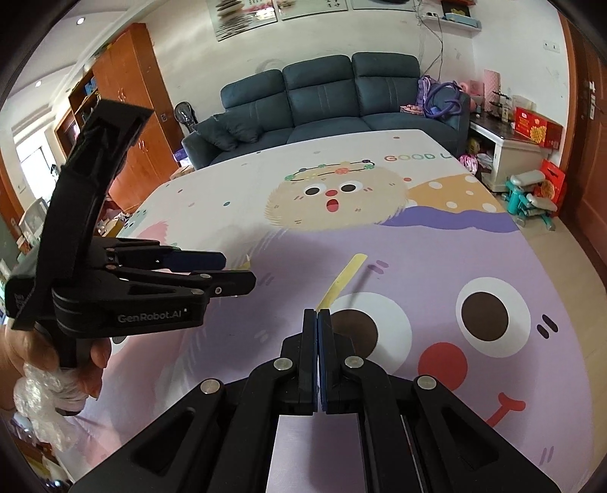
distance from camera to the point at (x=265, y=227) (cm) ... 24.2
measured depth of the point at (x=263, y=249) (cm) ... 21.8
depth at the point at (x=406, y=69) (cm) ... 140.8
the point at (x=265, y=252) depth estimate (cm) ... 21.4
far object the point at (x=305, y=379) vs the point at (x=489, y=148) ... point at (x=489, y=148)
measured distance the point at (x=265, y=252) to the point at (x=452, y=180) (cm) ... 23.2
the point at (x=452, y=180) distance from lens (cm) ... 23.3
